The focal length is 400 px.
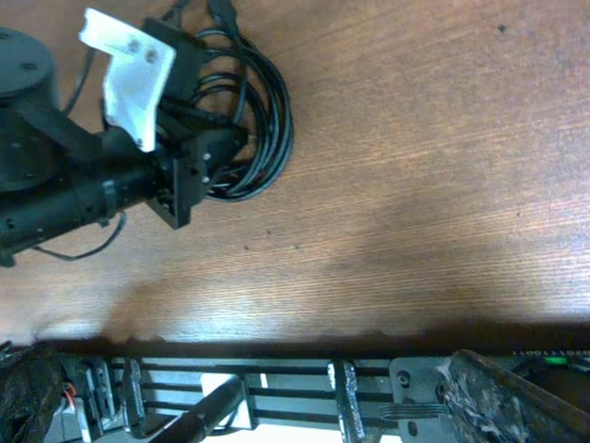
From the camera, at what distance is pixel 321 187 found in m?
0.33

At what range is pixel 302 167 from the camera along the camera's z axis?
0.34 m

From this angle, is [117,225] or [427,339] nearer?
[427,339]

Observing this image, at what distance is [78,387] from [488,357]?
0.41m

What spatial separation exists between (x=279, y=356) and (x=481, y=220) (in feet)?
0.64

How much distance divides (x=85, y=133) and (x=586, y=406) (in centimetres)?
28.7

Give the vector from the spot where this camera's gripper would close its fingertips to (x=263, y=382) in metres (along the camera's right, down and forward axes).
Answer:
(-0.018, 0.105, 0.252)

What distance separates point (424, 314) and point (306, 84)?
0.666 feet

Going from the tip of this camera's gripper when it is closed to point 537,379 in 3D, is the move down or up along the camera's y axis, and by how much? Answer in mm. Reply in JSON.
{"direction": "down", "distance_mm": 59}

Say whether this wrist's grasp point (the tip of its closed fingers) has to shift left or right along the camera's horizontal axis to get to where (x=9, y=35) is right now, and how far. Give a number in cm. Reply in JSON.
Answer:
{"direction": "left", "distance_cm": 13.3}

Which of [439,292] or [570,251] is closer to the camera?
[570,251]

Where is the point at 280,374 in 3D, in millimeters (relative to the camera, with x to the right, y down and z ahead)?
(-13, 130, 340)

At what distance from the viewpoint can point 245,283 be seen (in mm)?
368

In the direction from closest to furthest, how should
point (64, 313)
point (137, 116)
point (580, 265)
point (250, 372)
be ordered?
point (137, 116)
point (580, 265)
point (250, 372)
point (64, 313)

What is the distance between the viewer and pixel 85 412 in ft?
1.34

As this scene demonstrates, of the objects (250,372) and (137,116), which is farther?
(250,372)

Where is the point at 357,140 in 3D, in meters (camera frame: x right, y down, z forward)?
(0.047, -0.063, 0.317)

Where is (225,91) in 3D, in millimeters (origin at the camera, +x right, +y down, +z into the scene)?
(-64, -118, 358)

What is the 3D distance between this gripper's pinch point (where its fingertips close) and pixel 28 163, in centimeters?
15.9

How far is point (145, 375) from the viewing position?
1.318 feet

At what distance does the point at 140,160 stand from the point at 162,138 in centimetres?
2.1

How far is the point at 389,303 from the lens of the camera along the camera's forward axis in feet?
1.05

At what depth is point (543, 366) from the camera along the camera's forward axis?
25.5 cm

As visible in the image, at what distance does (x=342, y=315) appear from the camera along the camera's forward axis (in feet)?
1.10

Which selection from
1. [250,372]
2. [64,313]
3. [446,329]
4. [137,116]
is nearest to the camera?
[137,116]

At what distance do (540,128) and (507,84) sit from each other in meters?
0.04

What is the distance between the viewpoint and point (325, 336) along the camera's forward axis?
13.47 inches
